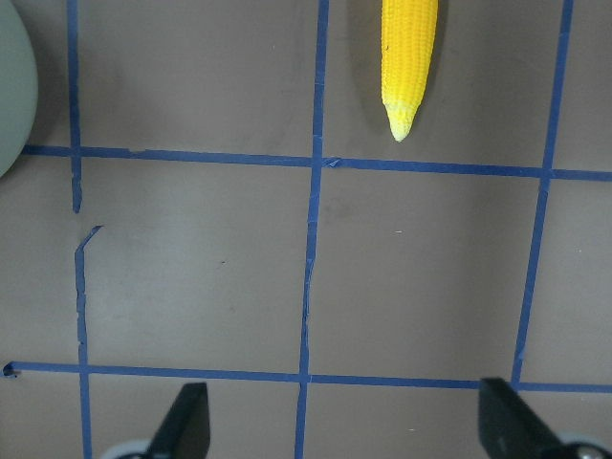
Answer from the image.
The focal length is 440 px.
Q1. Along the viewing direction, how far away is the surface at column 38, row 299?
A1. 0.473 meters

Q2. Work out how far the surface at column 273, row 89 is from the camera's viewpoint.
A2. 0.437 meters

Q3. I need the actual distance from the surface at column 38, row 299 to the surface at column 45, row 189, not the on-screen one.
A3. 0.119 meters

